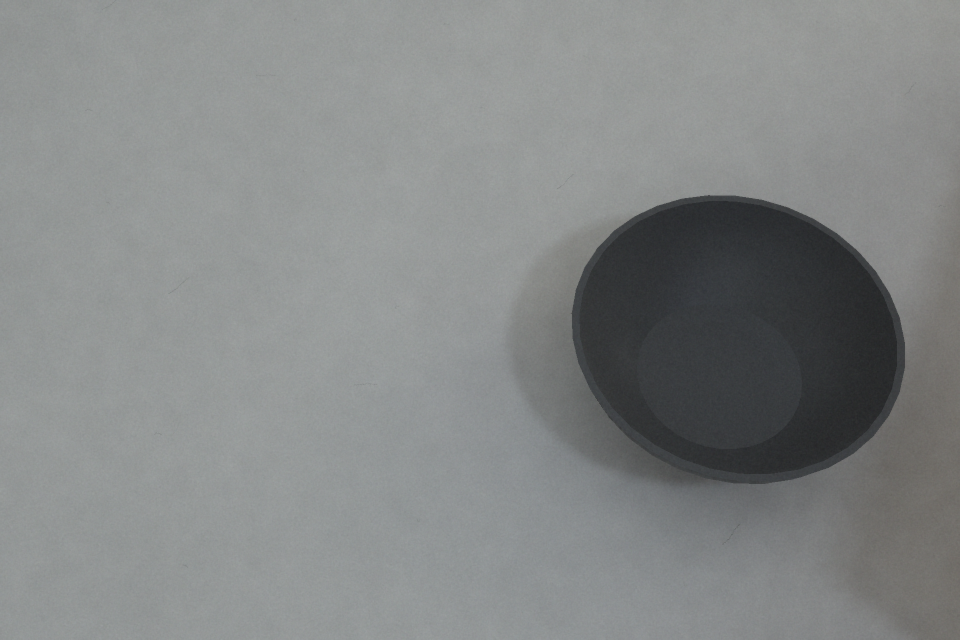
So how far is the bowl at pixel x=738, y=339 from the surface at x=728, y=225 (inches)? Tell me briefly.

I get 2 inches.

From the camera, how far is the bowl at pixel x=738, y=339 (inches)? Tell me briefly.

Roughly 19 inches from the viewpoint.

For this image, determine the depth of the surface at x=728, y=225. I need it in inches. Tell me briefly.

Roughly 19 inches from the viewpoint.

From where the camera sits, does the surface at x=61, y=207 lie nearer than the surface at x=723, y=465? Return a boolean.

False

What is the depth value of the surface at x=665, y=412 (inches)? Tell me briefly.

The depth is 19 inches.

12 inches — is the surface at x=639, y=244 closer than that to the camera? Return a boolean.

False

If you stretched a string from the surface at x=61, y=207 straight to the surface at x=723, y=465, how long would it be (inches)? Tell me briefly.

approx 12 inches

